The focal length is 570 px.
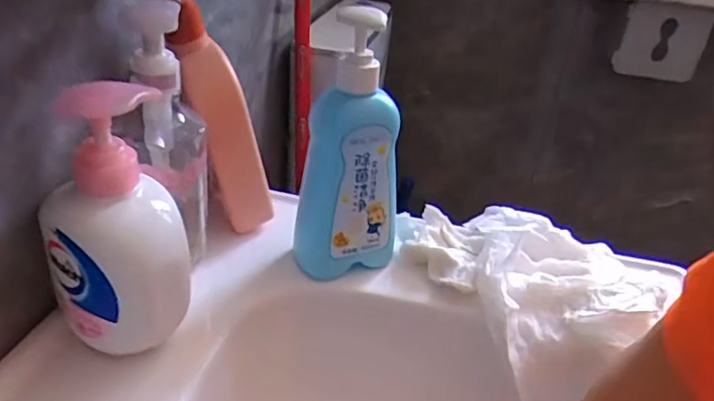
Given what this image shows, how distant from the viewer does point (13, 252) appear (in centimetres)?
34.6

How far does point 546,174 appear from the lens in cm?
132.3

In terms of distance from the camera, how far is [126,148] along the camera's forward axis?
1.108 ft

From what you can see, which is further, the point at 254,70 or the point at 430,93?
the point at 430,93

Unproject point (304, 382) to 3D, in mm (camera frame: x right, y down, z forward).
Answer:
(-43, 149, 464)

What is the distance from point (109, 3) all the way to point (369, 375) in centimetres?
34.6

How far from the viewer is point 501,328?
42.7 cm

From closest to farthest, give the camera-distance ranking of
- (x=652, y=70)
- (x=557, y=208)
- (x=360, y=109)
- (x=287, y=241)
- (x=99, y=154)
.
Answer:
(x=99, y=154) → (x=360, y=109) → (x=287, y=241) → (x=652, y=70) → (x=557, y=208)

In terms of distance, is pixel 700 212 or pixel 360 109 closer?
pixel 360 109

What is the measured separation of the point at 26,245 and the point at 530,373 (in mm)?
356

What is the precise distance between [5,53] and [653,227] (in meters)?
1.372

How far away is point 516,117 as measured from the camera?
132.7 centimetres

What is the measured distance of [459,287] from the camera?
1.480 ft

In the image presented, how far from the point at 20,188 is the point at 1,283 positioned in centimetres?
5.8

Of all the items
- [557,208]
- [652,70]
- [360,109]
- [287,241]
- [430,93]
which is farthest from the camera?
[557,208]

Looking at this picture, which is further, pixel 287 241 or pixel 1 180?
pixel 287 241

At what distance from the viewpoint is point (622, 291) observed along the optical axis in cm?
43.7

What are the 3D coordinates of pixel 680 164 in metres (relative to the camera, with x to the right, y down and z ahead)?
(0.712, -0.078, 1.246)

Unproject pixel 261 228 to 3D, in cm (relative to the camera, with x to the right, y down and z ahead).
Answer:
(-8.8, 2.6, 51.9)

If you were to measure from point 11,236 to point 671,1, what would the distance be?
1.088 m

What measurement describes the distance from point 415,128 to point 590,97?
398mm

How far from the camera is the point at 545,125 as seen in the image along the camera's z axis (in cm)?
122.1

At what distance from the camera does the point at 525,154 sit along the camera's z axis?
1.516 meters
